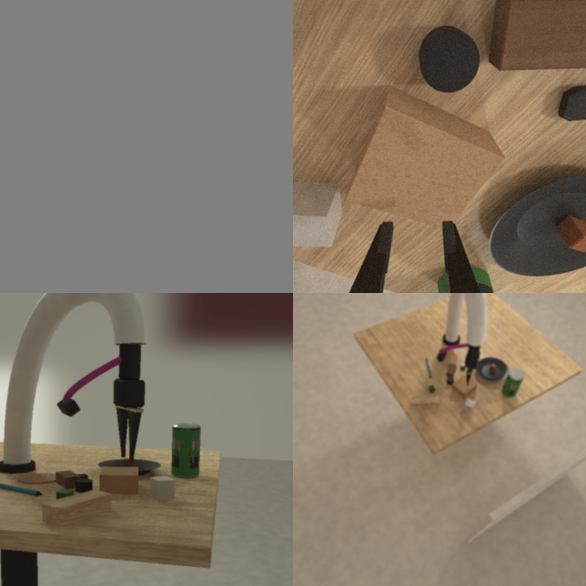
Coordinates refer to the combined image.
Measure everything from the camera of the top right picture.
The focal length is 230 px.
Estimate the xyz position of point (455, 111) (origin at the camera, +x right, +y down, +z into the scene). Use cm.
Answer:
(1.2, -2.6, 17.3)

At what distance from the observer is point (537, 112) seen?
0.593 ft

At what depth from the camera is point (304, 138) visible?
17.2cm

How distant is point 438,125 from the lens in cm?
14.2

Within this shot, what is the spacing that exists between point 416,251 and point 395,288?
81mm

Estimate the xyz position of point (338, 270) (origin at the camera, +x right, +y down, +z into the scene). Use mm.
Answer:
(-117, 144, 263)

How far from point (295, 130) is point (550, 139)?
7.75 inches

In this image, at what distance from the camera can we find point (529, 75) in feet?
0.541

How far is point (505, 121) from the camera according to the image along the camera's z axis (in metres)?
0.182

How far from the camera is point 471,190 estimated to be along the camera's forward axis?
16.5 centimetres

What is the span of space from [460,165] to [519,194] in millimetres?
104

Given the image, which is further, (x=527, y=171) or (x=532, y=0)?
(x=527, y=171)

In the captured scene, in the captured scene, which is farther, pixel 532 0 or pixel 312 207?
pixel 312 207

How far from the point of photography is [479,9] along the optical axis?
0.463ft

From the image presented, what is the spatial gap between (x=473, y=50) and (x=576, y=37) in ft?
0.183

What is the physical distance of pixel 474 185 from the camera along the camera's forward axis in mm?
163
